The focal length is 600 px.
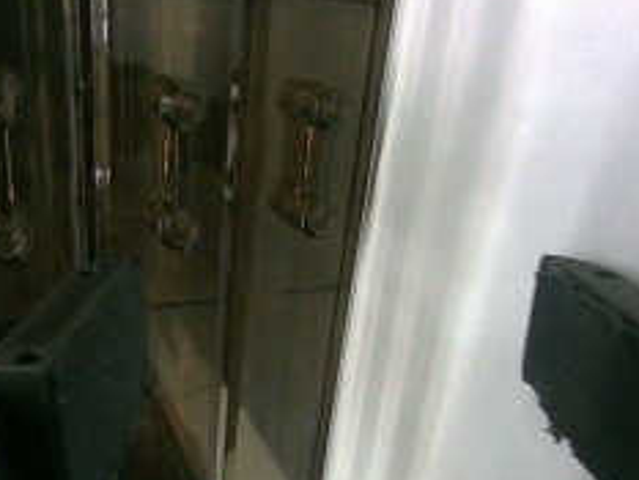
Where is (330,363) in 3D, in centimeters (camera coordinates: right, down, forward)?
(0.3, 3.5, 16.9)

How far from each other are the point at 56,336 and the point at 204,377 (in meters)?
0.08

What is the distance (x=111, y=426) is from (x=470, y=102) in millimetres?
90

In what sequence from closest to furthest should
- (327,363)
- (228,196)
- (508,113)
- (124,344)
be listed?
(124,344), (508,113), (228,196), (327,363)

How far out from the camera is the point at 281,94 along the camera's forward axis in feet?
0.44

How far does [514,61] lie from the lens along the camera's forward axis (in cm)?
11.2

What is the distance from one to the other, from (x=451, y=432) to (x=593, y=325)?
0.07m

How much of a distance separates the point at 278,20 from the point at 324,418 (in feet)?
0.36

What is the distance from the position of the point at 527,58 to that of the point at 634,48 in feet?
0.07

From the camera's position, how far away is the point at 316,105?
0.14m

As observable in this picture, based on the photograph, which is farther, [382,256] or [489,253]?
[382,256]

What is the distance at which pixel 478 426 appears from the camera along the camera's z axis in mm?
127

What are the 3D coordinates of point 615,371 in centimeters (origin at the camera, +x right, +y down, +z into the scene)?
(3.6, 1.6, 7.4)

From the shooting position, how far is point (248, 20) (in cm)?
12.7

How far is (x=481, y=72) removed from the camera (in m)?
0.12

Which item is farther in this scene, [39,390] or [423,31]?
[423,31]

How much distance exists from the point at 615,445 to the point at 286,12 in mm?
102

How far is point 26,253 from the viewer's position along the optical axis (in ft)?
0.39

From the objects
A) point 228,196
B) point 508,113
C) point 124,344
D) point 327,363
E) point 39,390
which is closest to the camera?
point 39,390

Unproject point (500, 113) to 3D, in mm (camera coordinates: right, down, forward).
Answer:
(34, -24, 116)

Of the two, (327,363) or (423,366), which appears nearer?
(423,366)

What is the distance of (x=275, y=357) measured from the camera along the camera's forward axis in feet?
0.52

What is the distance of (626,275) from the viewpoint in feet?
0.30
